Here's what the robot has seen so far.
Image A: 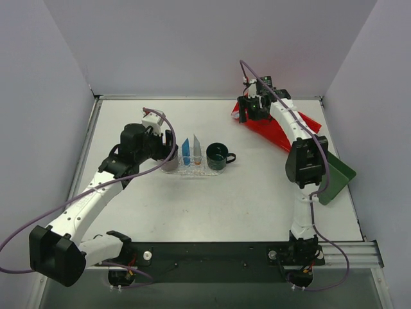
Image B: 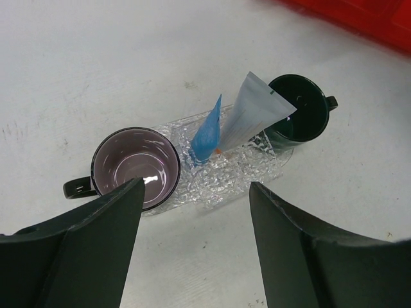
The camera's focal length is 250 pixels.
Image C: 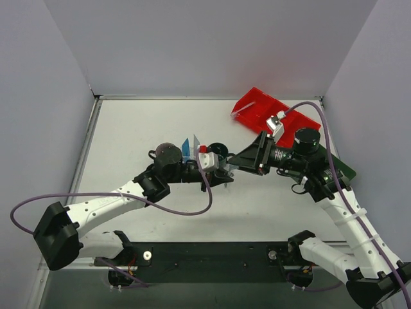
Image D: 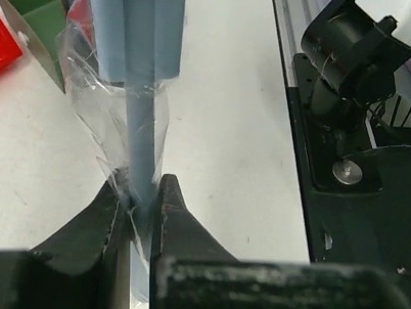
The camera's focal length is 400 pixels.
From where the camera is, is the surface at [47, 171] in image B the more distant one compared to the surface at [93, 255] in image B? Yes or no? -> yes
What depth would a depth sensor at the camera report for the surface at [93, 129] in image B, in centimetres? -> roughly 35 centimetres
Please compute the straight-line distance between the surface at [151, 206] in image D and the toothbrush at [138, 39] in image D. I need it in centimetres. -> roughly 5 centimetres
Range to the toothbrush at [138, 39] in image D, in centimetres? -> roughly 7 centimetres
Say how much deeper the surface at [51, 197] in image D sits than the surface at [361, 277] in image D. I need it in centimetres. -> roughly 38 centimetres
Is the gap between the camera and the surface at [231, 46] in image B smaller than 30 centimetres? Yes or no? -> no
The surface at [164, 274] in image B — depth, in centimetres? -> roughly 32 centimetres
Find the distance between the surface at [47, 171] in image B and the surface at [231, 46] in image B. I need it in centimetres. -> roughly 33 centimetres
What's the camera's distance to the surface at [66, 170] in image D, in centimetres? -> roughly 43 centimetres
